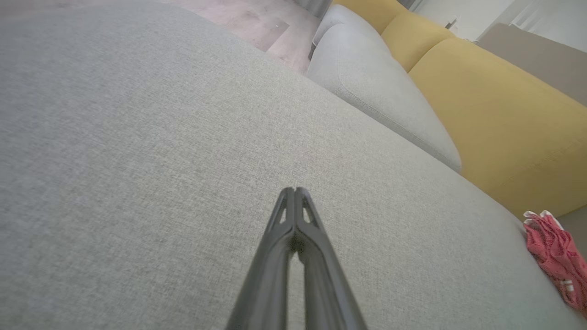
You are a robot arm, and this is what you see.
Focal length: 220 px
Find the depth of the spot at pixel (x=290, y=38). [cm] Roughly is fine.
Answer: 185 cm
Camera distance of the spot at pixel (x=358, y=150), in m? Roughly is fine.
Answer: 0.30 m
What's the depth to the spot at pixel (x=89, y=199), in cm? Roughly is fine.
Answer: 13 cm
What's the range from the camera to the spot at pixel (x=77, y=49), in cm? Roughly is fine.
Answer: 19 cm
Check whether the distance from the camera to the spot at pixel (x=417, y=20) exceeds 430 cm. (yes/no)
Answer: no
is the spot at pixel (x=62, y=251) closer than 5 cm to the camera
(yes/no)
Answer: no
